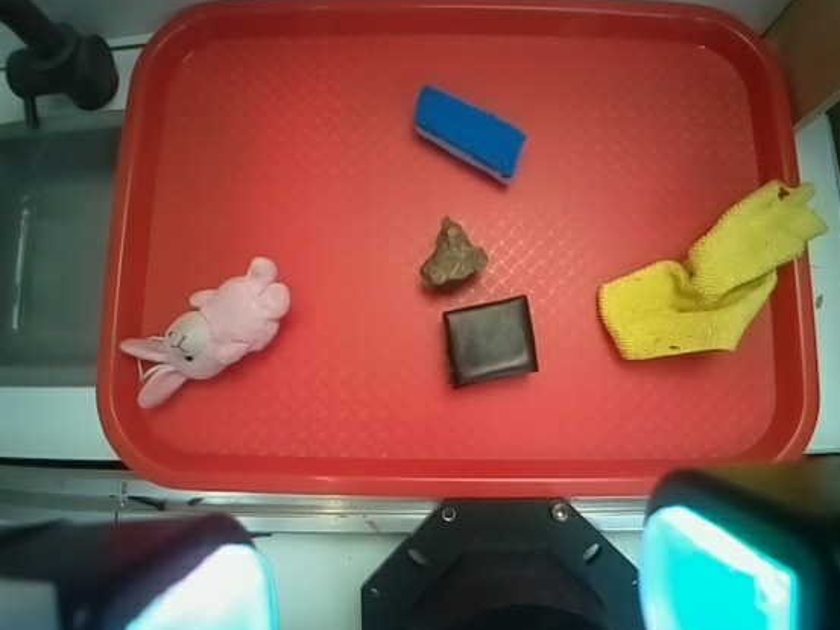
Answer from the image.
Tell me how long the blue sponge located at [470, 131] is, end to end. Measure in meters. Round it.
Roughly 0.07 meters at its longest.

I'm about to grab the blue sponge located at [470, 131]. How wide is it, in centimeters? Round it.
Just about 3 centimeters.

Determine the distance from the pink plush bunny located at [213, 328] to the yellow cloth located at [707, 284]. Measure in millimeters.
Estimated: 289 millimeters.

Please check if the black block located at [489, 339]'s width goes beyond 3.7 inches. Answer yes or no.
no

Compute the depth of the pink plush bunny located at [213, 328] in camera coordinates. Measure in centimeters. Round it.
About 28 centimeters from the camera.

